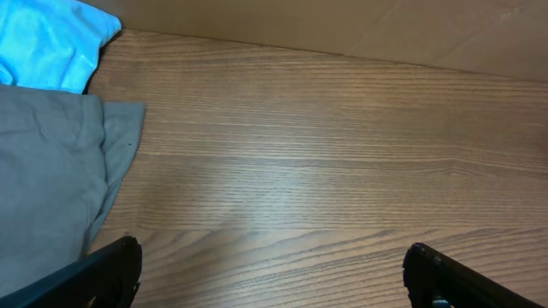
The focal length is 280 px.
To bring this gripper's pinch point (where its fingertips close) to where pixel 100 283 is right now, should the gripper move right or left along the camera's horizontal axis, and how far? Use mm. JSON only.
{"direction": "left", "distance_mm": 46}

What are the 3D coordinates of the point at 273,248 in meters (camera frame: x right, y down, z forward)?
(-0.002, 0.116, 0.345)

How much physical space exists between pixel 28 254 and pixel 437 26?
20.15 inches

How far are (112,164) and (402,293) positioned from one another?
1.300 ft

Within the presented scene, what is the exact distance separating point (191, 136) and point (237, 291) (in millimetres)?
196

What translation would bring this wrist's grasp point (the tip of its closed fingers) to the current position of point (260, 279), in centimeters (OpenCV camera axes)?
(-1.7, 11.6, 23.9)

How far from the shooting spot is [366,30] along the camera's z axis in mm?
359

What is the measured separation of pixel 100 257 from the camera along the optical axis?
7.5 cm

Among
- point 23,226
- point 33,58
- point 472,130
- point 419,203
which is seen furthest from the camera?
point 472,130

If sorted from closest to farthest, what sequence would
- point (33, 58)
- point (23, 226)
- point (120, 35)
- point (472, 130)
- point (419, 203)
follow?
1. point (23, 226)
2. point (33, 58)
3. point (120, 35)
4. point (419, 203)
5. point (472, 130)

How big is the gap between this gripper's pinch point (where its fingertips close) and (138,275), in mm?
48

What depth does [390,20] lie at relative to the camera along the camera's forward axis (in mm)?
337

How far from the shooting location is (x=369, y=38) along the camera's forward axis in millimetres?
379

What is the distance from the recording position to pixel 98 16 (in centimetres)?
32.7

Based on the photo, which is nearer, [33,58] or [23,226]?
[23,226]

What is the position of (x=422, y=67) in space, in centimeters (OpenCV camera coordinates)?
(24.2, -14.4, 45.3)

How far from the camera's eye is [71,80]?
0.318 meters

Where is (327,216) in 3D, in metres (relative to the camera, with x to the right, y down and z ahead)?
(0.069, 0.082, 0.368)

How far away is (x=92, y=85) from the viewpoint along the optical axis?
13.46 inches

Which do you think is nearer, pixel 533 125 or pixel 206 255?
pixel 206 255

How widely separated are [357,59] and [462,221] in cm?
29.0

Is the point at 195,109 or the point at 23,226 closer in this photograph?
the point at 23,226

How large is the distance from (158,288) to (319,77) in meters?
0.345

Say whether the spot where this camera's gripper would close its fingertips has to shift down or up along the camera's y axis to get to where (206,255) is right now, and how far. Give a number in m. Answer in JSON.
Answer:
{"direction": "down", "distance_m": 0.085}

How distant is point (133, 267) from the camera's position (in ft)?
0.298

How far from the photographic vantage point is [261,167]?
0.364 metres

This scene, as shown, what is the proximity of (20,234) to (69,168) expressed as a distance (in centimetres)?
7.2
